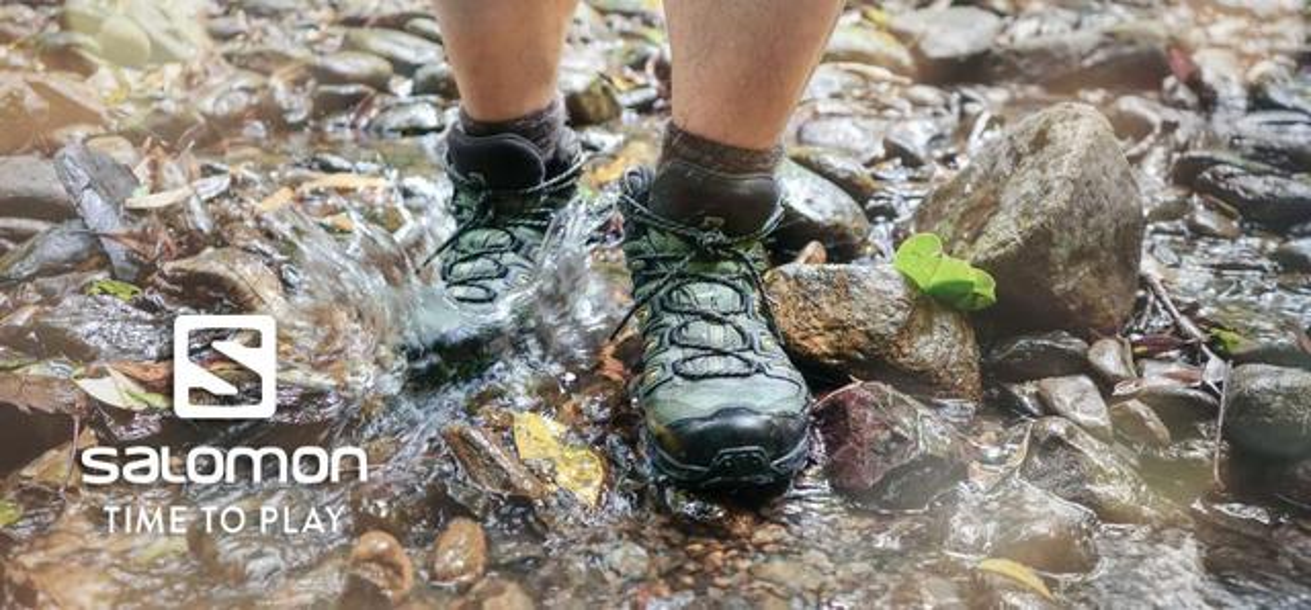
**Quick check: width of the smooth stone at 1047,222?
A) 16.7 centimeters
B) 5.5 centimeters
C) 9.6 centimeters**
A)

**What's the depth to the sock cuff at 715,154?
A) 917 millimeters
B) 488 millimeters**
A)

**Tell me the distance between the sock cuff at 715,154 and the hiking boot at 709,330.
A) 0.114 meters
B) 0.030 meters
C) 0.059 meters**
A)

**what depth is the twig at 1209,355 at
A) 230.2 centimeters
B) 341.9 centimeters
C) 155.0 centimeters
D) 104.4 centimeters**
D)

